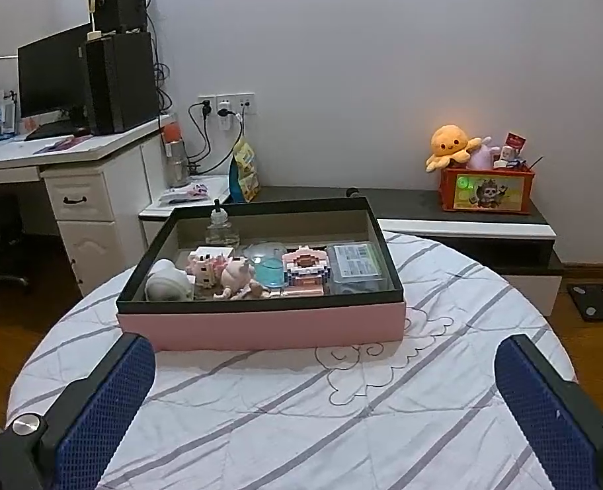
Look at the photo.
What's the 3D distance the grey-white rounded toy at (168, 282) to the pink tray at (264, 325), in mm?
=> The distance is about 103 millimetres.
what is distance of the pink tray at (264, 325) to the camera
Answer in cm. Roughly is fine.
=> I'd say 38 centimetres.
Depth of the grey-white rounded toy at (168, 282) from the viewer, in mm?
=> About 386 millimetres from the camera.
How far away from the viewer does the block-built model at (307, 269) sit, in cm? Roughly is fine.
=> That's 44 centimetres.
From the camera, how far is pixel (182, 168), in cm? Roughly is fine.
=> About 164 centimetres from the camera.
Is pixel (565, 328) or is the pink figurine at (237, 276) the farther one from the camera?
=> Pixel (565, 328) is further.
